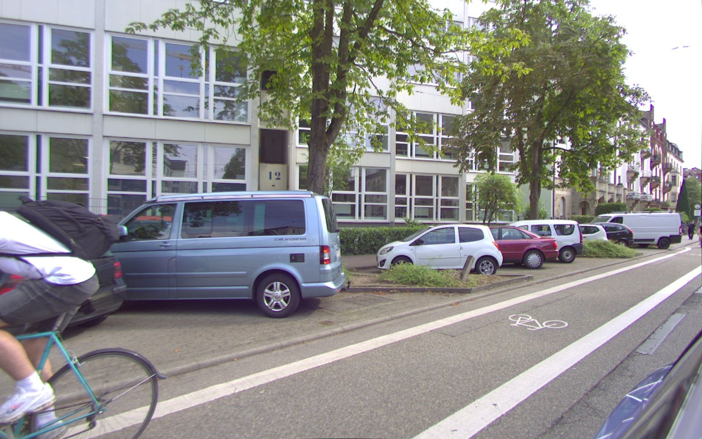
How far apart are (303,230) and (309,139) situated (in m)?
3.60

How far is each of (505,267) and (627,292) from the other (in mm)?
4129

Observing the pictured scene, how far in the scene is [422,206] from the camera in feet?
74.1

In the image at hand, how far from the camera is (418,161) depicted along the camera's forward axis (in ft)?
72.6

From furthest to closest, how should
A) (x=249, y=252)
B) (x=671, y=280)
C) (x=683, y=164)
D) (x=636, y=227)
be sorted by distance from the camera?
1. (x=683, y=164)
2. (x=636, y=227)
3. (x=671, y=280)
4. (x=249, y=252)

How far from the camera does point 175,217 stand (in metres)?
5.94

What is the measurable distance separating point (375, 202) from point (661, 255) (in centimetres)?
1421

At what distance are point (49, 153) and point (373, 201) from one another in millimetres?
15962

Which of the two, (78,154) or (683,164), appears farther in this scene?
(683,164)

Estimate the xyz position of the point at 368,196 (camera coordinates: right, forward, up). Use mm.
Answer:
(1428, 22994, 1168)

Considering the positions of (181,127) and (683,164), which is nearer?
(181,127)

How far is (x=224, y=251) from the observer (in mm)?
5731

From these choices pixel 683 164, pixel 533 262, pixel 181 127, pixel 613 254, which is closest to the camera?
pixel 533 262

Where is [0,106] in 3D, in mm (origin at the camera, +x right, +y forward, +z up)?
(-11786, 12378, 3568)

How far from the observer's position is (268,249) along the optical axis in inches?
225

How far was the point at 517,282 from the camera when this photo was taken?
8864mm

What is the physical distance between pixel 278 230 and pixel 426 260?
563 cm

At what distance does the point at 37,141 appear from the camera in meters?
12.7

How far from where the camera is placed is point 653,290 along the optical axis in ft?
26.7

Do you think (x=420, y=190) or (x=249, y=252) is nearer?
(x=249, y=252)

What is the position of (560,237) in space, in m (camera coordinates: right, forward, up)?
(8.28, 14.03, -0.82)

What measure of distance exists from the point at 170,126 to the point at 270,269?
33.7ft

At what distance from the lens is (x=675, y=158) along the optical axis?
234 feet
